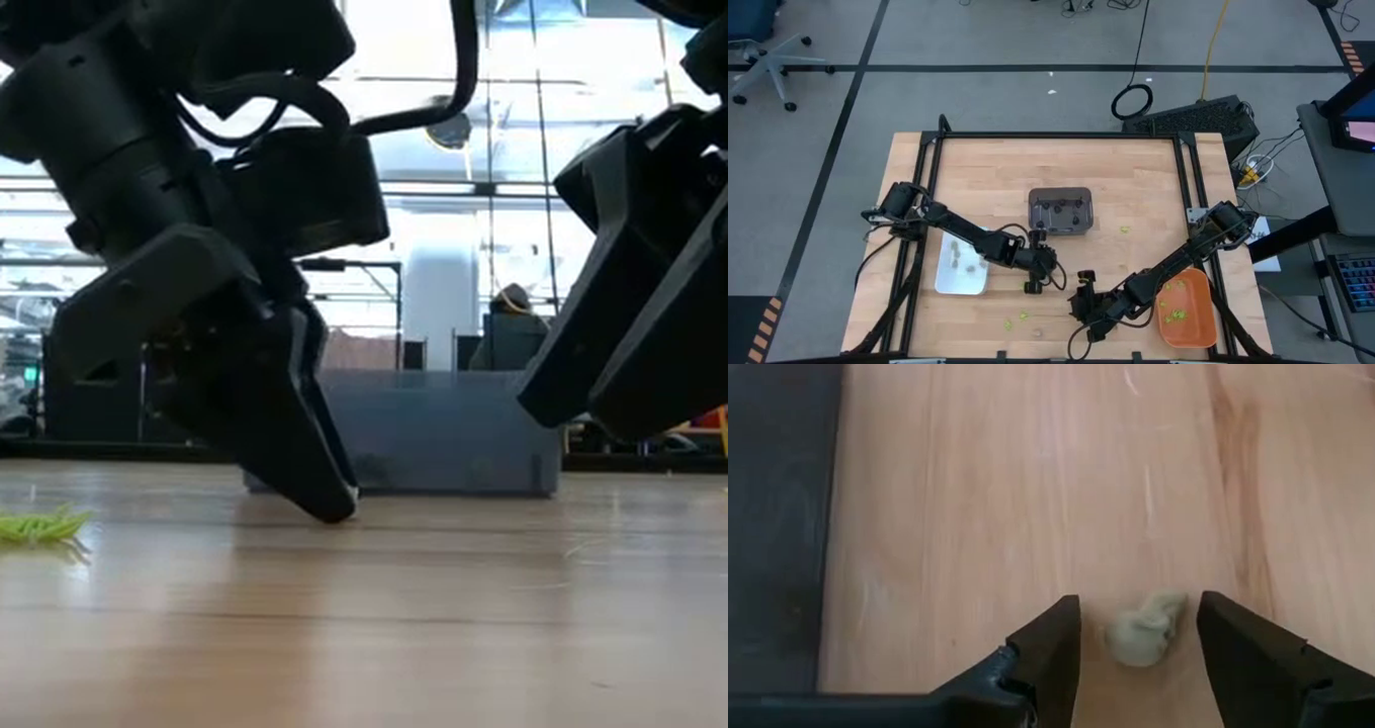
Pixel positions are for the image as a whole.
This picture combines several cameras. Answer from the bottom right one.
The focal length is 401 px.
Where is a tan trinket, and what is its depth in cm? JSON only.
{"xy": [1142, 633], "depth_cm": 9.9}
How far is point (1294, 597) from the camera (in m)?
0.100
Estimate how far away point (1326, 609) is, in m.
0.098
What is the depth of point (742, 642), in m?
0.093
